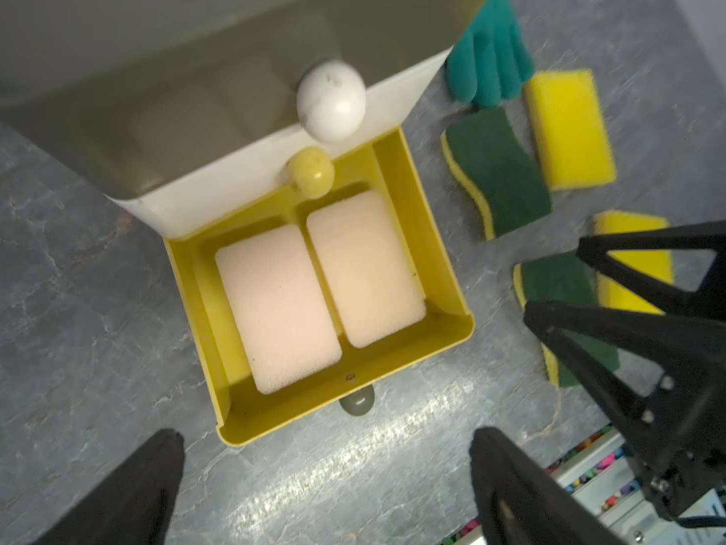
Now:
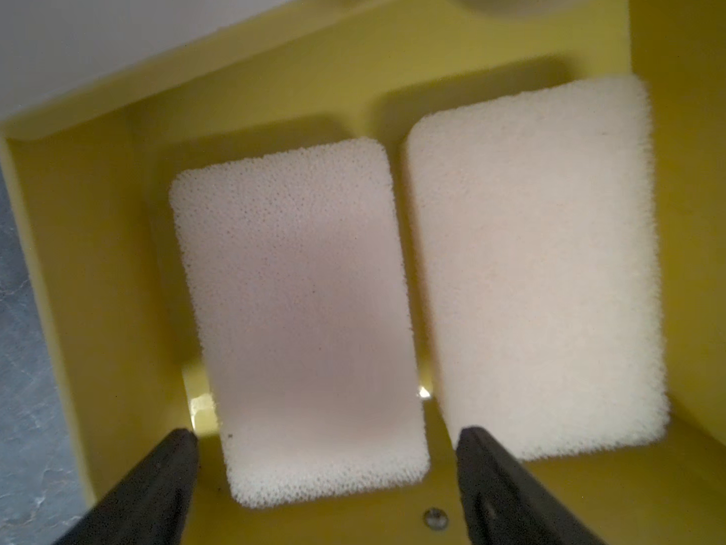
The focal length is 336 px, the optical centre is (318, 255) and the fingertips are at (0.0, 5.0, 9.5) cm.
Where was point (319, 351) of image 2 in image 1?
[287, 311]
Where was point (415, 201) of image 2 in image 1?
[314, 244]
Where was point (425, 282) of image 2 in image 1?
[324, 275]
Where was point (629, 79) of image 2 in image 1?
[383, 187]
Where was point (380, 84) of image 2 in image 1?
[293, 201]
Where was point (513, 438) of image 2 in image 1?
[372, 332]
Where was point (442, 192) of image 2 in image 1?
[323, 238]
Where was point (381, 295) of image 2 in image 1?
[308, 283]
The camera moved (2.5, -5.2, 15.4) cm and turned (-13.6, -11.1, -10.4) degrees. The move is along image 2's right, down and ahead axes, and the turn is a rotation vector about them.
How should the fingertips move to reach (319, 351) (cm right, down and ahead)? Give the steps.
Same point in image 1: (287, 311)
Lens distortion: small
Corrected for the turn = (287, 311) rotated by (13.6, 11.1, 10.4) degrees = (350, 230)
Shift in y = 230 − 351 = -121 px
Pixels from centre = 230 − 255 = -25 px
Depth = (focal length × move down − pixels from centre × move ahead) / shift = (336 × (-5.2) − (-25) × 15.4) / (-121) = (-1747.2 − (-385)) / (-121) = -1362.2 / (-121) = 11.3 cm
Right of the camera ≈ 0.0 cm
Down from the camera ≈ 3.0 cm
From the fingertips = (right, down, depth) − fingertips = (0.0, 3.0, 11.3) − (0.0, 5.0, 9.5) = (0.0, -2.0, 1.8) cm
Between the fingers? no
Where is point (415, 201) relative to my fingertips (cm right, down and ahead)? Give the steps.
Same point in image 1: (314, 244)
Lens distortion: small
Corrected for the turn = (314, 244) rotated by (13.6, 11.1, 10.4) degrees = (391, 167)
Shift in y = 167 − 201 = -34 px
Pixels from centre = 167 − 255 = -88 px
Depth = (focal length × move down − pixels from centre × move ahead) / shift = (336 × (-5.2) − (-88) × 15.4) / (-34) = (-1747.2 − (-1355.2)) / (-34) = -392 / (-34) = 11.5 cm
Right of the camera = (x − centre x) × depth / focal length = (415 − 318) × 11.5 / 336 = 3.3 cm
Down from the camera = (y − centre y) × depth / focal length = (201 − 255) × 11.5 / 336 = -1.8 cm
From the fingertips = (right, down, depth) − fingertips = (3.3, -1.8, 11.5) − (0.0, 5.0, 9.5) = (3.3, -6.8, 2.0) cm
Between the fingers? no
